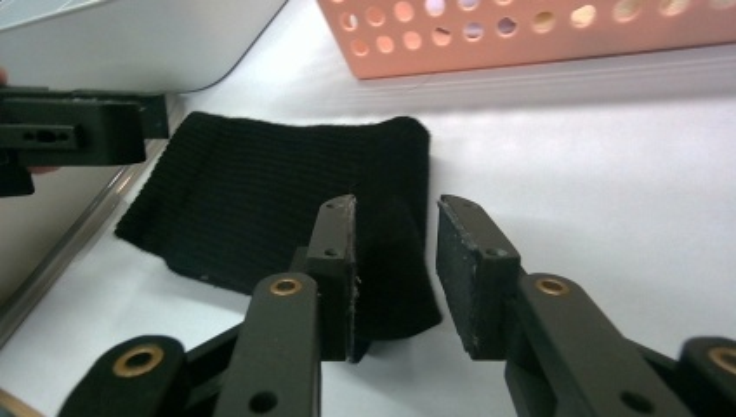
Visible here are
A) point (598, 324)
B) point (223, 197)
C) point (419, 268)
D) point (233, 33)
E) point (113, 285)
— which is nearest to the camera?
point (598, 324)

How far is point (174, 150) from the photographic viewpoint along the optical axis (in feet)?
0.635

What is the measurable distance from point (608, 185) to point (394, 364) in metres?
0.096

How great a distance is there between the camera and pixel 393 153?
15.4cm

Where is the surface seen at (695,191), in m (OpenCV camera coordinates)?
(0.105, -0.005, 0.120)

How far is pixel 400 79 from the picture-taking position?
21.1cm

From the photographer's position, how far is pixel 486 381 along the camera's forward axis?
0.109 meters

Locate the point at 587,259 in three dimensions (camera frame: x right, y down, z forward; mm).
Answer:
(70, 16, 119)

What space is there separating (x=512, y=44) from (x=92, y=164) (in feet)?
0.602

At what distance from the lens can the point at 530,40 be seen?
0.558 ft

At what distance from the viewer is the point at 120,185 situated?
0.805 feet

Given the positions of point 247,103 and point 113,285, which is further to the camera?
point 247,103

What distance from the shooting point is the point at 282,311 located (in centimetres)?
6.1

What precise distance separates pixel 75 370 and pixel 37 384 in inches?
0.83

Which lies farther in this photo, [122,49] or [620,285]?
[122,49]

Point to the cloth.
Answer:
[261, 200]

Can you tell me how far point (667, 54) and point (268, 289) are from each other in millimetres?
185

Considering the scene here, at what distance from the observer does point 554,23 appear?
0.526ft
